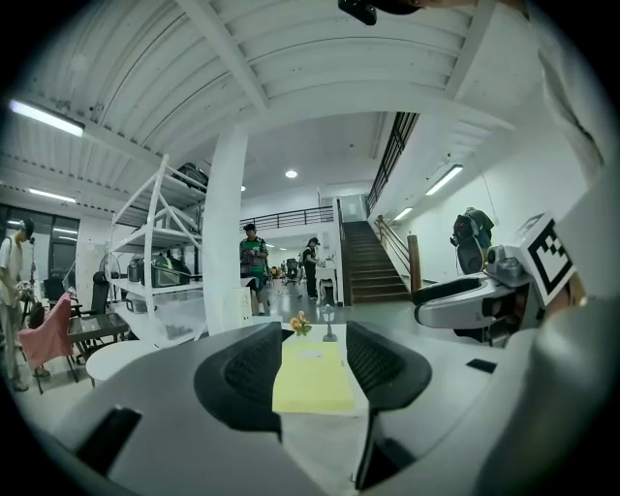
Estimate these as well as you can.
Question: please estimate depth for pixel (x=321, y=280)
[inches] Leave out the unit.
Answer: 122.1

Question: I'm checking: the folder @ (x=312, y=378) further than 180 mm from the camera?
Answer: Yes.

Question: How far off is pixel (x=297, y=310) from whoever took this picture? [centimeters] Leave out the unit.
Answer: 269.3

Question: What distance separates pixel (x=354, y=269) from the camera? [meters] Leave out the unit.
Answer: 3.622

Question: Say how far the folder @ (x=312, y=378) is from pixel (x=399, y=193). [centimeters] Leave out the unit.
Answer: 424.5

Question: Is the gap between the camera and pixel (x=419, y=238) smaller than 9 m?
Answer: Yes.

